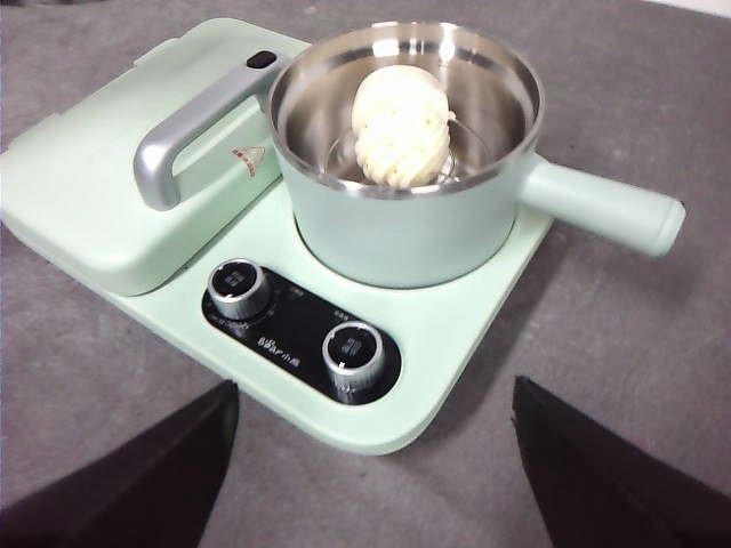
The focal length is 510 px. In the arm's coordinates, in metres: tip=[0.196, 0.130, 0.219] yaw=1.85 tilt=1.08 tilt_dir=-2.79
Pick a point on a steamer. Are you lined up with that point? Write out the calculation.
Steamer: at (400, 240)
Where the gripper would land if lowered straight down: below the picture
Offset right in the picture: about 0.002 m
Offset up in the picture: about 0.140 m
Picture right, in the arm's axes = (cos(yaw), sin(yaw)) = (cos(1.85), sin(1.85)) = (-0.276, 0.961)
Picture up, in the arm's axes = (-sin(yaw), cos(yaw)) = (-0.961, -0.276)
Move = offset right * picture right + offset up * picture up = 0.002 * (-0.276, 0.961) + 0.140 * (-0.961, -0.276) = (-0.135, -0.037) m
New position = tip + move = (0.196, 0.130) + (-0.135, -0.037) = (0.061, 0.093) m
Length of the move = sqrt((-0.135)^2 + (-0.037)^2) = 0.140 m
Lined up (within 0.02 m)? 0.140 >= 0.02, so no
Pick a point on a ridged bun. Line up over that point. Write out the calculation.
Ridged bun: at (400, 127)
Where the gripper would land if lowered straight down: below the picture
Offset right in the picture: about 0.006 m
Offset up in the picture: about 0.201 m
Picture right, in the arm's axes = (cos(yaw), sin(yaw)) = (cos(1.85), sin(1.85)) = (-0.276, 0.961)
Picture up, in the arm's axes = (-sin(yaw), cos(yaw)) = (-0.961, -0.276)
Move = offset right * picture right + offset up * picture up = 0.006 * (-0.276, 0.961) + 0.201 * (-0.961, -0.276) = (-0.195, -0.050) m
New position = tip + move = (0.196, 0.130) + (-0.195, -0.050) = (0.001, 0.080) m
Length of the move = sqrt((-0.195)^2 + (-0.050)^2) = 0.201 m
Lined up before moving (within 0.02 m)? 0.201 >= 0.02, so no
